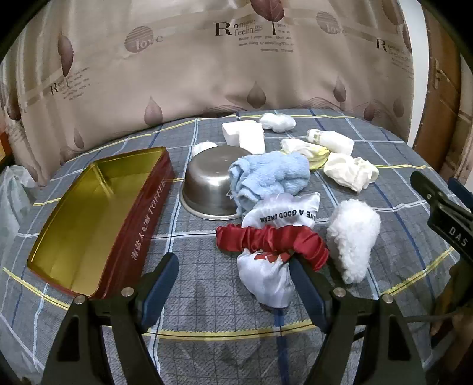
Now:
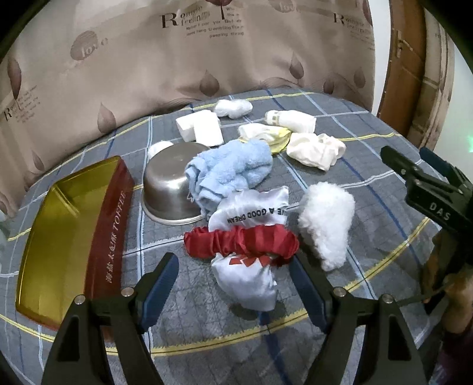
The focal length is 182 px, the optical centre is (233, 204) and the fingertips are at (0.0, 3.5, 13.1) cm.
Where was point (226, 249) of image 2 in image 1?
[255, 245]
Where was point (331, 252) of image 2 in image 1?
[354, 264]
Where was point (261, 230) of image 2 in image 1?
[289, 229]
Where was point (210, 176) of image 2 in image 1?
[251, 177]
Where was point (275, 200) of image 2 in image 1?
[306, 204]
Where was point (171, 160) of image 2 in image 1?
[216, 158]
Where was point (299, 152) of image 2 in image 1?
[335, 171]
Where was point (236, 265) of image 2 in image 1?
[260, 261]
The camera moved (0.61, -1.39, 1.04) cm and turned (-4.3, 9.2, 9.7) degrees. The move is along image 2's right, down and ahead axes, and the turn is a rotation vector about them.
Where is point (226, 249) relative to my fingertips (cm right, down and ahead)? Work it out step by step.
In image 1: (255, 245)
Lens distortion: small
With the camera's turn undone = (255, 245) rotated by (4.3, -9.2, -9.7) degrees = (231, 229)
Disparity in y = 229 − 249 = -20 px
Pixels from centre = 229 − 204 = 25 px
Depth = (focal length × move down − pixels from centre × move ahead) / disparity = (182 × (-1.39) − 25 × 1.04) / (-20) = (-252.98 − 26) / (-20) = -278.98 / (-20) = 13.9 cm
Right of the camera = (x − centre x) × depth / focal length = (226 − 233) × 13.9 / 182 = -0.5 cm
Down from the camera = (y − centre y) × depth / focal length = (249 − 204) × 13.9 / 182 = 3.4 cm
Offset = (right, down, depth) − fingertips = (-0.5, 3.4, 13.9) − (0.0, 3.5, 13.1) = (-0.5, -0.1, 0.8) cm
Would closing now pinch that exact spot? maybe
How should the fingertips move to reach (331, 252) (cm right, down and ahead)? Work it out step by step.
In image 1: (354, 264)
Lens distortion: large, but it mostly cancels out here
With the camera's turn undone = (354, 264) rotated by (4.3, -9.2, -9.7) degrees = (320, 228)
Disparity in y = 228 − 252 = -24 px
Pixels from centre = 228 − 204 = 24 px
Depth = (focal length × move down − pixels from centre × move ahead) / disparity = (182 × (-1.39) − 24 × 1.04) / (-24) = (-252.98 − 24.96) / (-24) = -277.94 / (-24) = 11.6 cm
Right of the camera ≈ 7.2 cm
Down from the camera ≈ 3.5 cm
Offset = (right, down, depth) − fingertips = (7.2, 3.5, 11.6) − (0.0, 3.5, 13.1) = (7.2, 0.0, -1.5) cm
Would closing now pinch that exact spot? no
